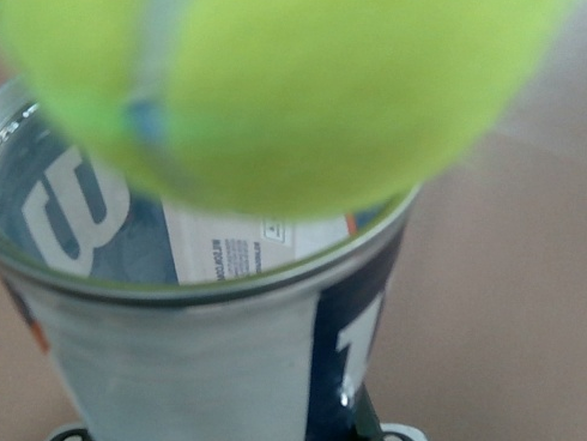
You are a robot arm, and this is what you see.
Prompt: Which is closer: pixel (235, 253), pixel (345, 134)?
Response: pixel (345, 134)

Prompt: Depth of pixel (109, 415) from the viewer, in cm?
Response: 8.8cm

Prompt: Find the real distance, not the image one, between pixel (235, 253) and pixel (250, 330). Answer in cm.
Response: 9.5cm

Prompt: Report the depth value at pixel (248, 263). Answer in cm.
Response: 17.0cm

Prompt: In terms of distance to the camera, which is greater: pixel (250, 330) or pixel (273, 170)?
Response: pixel (273, 170)

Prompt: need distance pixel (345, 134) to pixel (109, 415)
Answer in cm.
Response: 7.2cm

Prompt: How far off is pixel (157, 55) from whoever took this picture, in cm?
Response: 8.4cm

